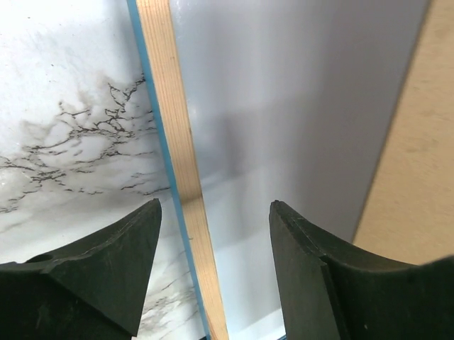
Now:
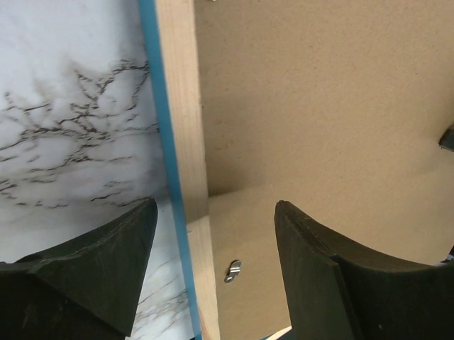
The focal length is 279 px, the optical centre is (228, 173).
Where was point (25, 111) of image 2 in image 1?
[72, 116]
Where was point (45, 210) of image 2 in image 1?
[86, 196]
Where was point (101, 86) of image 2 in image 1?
[127, 94]
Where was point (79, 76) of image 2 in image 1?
[110, 87]
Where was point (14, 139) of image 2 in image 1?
[64, 137]
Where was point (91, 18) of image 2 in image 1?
[119, 44]
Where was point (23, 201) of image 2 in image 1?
[70, 187]
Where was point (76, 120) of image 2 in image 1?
[109, 122]
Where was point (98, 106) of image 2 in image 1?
[125, 110]
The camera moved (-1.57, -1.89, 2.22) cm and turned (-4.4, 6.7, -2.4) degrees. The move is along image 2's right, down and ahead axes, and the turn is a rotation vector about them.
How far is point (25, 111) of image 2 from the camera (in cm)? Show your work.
Match in image 1: (72, 116)
Lens distortion: small
Corrected for the turn = (72, 116) rotated by (4.4, -6.7, 2.4) degrees = (25, 80)
Shift in y = 80 − 111 = -31 px
Pixels from centre = 80 − 173 = -93 px
Depth = (focal length × move down − pixels from centre × move ahead) / shift = (279 × (-1.89) − (-93) × 2.22) / (-31) = (-527.31 − (-206.46)) / (-31) = -320.85 / (-31) = 10.4 cm
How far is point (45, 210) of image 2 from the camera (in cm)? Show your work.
Match in image 1: (86, 196)
Lens distortion: small
Corrected for the turn = (86, 196) rotated by (4.4, -6.7, 2.4) degrees = (42, 168)
Shift in y = 168 − 210 = -42 px
Pixels from centre = 168 − 173 = -5 px
Depth = (focal length × move down − pixels from centre × move ahead) / shift = (279 × (-1.89) − (-5) × 2.22) / (-42) = (-527.31 − (-11.1)) / (-42) = -516.21 / (-42) = 12.3 cm
